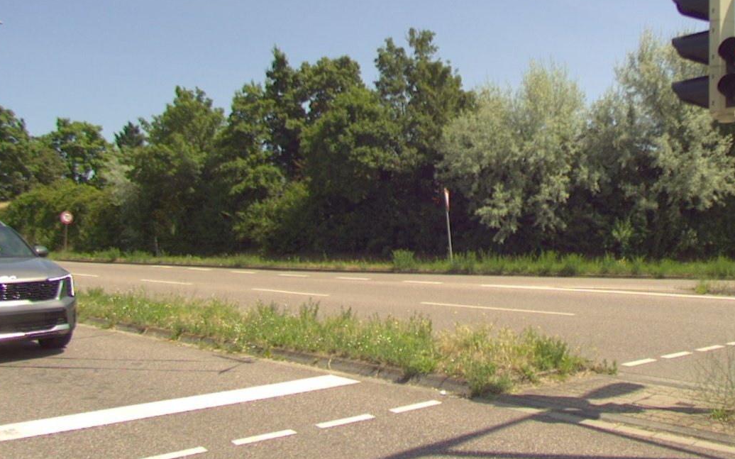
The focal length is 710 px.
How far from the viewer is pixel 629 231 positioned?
24.4 meters

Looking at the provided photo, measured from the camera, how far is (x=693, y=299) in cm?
1374

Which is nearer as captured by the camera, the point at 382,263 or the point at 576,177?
the point at 576,177

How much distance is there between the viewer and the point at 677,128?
2491cm

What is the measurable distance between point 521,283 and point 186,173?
74.5 ft

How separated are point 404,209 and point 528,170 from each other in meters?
5.99

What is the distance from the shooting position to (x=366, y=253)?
31.8 meters

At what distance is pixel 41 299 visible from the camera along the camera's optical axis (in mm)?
8839

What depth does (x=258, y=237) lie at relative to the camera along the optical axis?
34.7 meters

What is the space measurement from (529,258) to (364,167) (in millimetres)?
7545

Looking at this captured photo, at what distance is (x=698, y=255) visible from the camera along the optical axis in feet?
82.1

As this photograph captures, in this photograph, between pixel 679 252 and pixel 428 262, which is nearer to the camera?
pixel 679 252

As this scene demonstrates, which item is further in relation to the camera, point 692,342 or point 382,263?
point 382,263

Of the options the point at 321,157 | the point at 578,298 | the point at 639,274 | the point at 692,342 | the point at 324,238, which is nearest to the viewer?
the point at 692,342

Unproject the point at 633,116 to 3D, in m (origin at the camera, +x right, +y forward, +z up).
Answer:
(10.46, 26.92, 4.31)

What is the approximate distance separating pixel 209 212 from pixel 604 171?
1994cm

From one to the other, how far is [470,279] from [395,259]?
30.0ft

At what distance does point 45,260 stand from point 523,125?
2030 cm

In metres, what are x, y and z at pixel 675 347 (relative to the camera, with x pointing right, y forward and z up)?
(3.82, 8.42, -1.42)

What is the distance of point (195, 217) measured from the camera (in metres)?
37.7

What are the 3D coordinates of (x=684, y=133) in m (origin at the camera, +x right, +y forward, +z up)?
(12.48, 26.62, 3.69)

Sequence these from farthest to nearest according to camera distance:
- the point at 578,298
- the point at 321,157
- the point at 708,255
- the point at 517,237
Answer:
the point at 321,157
the point at 517,237
the point at 708,255
the point at 578,298

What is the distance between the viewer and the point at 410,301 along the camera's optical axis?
14.8 metres
